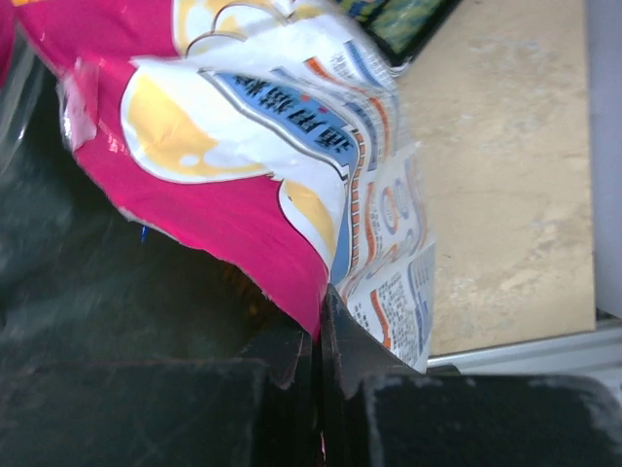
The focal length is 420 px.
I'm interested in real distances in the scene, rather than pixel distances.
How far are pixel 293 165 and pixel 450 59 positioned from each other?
1.206ft

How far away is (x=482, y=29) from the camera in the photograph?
420 mm

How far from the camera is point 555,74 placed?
0.428 meters

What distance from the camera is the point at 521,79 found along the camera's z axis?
428mm

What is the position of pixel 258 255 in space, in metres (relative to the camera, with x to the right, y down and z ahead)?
(-0.014, 0.006, 0.109)

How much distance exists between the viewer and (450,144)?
1.441ft

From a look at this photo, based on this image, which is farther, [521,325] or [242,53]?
[521,325]

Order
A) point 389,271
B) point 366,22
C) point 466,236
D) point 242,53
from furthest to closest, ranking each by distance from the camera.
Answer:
1. point 466,236
2. point 366,22
3. point 389,271
4. point 242,53

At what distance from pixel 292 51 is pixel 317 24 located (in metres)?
0.018

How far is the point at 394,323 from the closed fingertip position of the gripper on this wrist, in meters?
0.056

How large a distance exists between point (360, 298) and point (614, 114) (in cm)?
42.0

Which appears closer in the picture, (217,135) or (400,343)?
(217,135)

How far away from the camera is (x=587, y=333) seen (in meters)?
0.472

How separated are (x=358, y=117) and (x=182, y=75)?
6.0 centimetres

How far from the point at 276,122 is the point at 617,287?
0.500m

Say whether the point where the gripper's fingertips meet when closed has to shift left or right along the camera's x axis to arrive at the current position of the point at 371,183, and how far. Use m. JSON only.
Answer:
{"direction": "right", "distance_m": 0.022}

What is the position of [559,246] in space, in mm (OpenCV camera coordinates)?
(276, 15, 460)

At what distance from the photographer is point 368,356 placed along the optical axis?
0.085m

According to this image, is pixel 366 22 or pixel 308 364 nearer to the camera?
pixel 308 364

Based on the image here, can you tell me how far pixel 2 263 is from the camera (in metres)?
0.166

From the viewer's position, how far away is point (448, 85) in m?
0.428

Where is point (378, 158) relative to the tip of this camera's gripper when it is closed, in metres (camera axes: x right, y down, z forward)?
(0.025, -0.058, 0.016)

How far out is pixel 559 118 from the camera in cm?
43.6

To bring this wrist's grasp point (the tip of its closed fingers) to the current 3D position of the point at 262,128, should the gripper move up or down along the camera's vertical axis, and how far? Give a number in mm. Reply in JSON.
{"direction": "up", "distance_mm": 60}

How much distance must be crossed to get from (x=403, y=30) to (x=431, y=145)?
11.7cm

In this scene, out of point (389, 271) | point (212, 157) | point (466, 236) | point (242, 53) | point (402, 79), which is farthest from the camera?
point (466, 236)

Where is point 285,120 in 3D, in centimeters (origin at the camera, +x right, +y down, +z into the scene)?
(-0.8, -3.5, 13.2)
